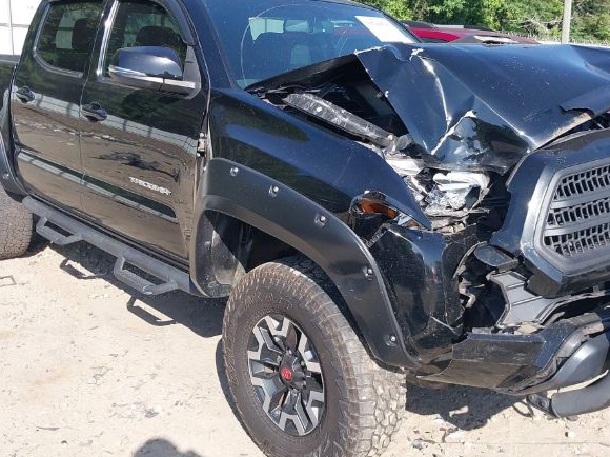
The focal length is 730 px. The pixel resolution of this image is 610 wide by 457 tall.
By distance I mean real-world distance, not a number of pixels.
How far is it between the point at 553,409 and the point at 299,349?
1.03 m

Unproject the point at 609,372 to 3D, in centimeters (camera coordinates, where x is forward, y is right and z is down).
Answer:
(262, 111, 52)

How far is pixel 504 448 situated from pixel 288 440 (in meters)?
1.06

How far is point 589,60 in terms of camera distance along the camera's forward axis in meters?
3.25

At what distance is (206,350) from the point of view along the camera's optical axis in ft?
14.5

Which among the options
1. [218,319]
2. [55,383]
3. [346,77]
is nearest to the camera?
[346,77]

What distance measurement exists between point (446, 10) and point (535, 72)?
108ft

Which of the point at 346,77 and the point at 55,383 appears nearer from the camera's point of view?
the point at 346,77

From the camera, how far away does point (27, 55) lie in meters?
5.03

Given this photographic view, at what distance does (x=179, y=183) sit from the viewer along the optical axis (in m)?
3.55

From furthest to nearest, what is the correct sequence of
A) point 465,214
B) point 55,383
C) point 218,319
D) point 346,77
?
point 218,319 > point 55,383 > point 346,77 > point 465,214

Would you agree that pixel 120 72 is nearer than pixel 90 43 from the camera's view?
Yes

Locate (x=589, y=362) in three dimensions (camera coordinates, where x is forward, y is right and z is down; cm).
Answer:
(260, 103, 48)

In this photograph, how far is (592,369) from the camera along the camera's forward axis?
262 centimetres

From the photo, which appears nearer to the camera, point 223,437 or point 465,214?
point 465,214

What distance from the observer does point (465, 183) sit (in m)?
2.77

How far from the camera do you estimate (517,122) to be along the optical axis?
106 inches

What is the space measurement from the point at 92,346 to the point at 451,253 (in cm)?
269

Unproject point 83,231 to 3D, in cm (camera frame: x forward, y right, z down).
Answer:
(461, -138, 2)

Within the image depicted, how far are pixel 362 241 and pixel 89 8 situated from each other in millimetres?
2747

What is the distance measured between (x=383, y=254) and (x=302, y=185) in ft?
1.55

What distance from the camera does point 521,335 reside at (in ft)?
8.28

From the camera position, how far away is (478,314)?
2.64 m
